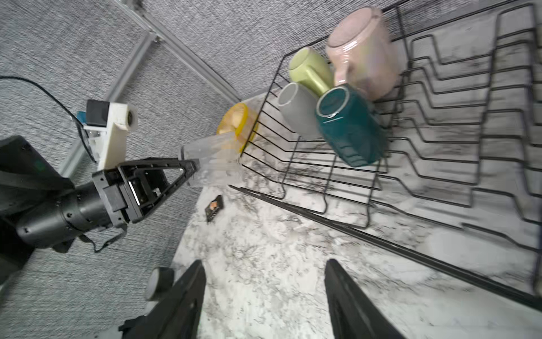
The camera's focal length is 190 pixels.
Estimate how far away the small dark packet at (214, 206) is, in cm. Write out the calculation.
True span: about 8.2 cm
Opposite edges: (206, 217), (222, 198)
Span in the image = sqrt((222 - 206)^2 + (217 - 198)^2) = 25 px
Depth = focal length * true span / span in the image = 190 * 8.2 / 25 = 62.3 cm
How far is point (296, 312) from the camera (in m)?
0.322
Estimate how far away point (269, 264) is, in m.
0.402
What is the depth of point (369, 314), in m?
0.062
